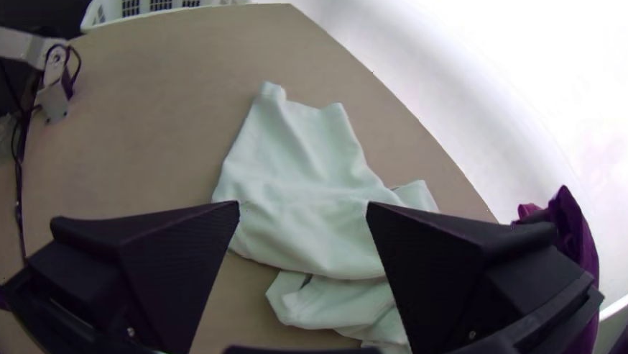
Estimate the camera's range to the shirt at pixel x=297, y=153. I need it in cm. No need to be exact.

Roughly 36 centimeters.

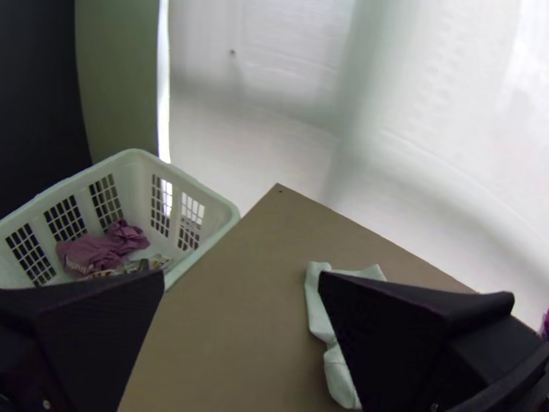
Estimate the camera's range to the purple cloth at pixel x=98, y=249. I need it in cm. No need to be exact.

Roughly 57 centimeters.

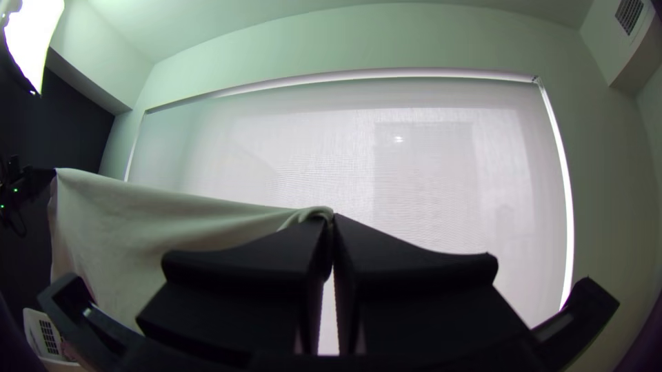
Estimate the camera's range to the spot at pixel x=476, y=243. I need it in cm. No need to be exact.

Roughly 51 centimeters.

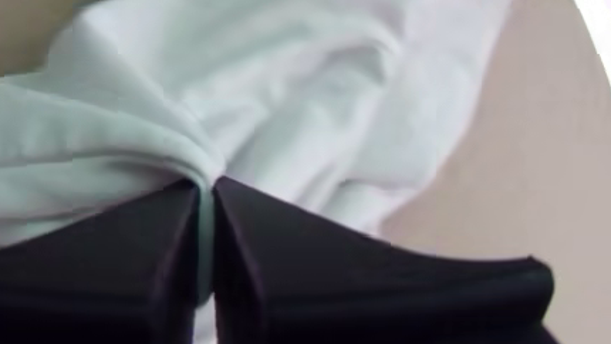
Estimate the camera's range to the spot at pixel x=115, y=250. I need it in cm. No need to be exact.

Roughly 6 centimeters.

